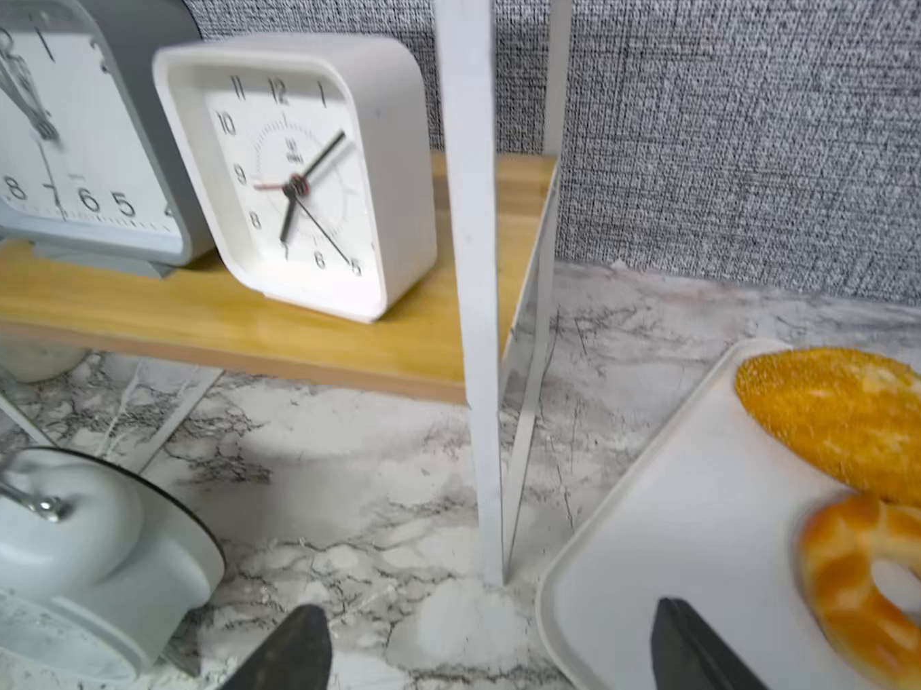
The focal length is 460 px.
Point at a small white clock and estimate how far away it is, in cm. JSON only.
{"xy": [296, 115], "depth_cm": 14.8}
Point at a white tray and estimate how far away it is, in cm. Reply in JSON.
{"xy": [689, 530], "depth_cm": 29.0}
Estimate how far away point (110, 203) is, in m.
0.214
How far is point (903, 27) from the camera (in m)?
0.347
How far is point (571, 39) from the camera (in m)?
0.419
